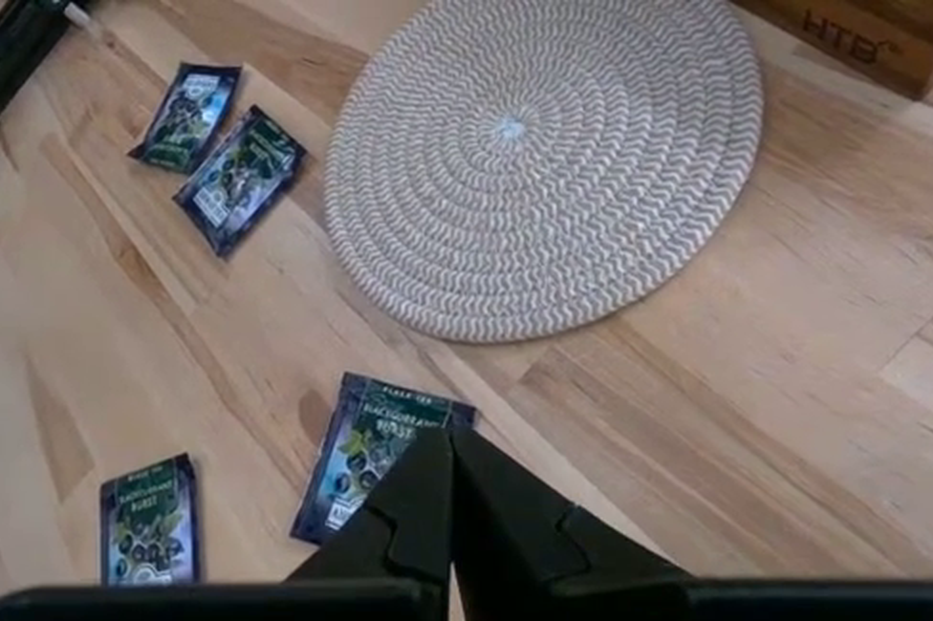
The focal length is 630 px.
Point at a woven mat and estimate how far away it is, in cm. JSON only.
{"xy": [540, 161], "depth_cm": 27.0}
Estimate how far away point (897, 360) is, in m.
0.19
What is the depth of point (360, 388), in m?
0.28
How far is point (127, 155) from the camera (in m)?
0.43
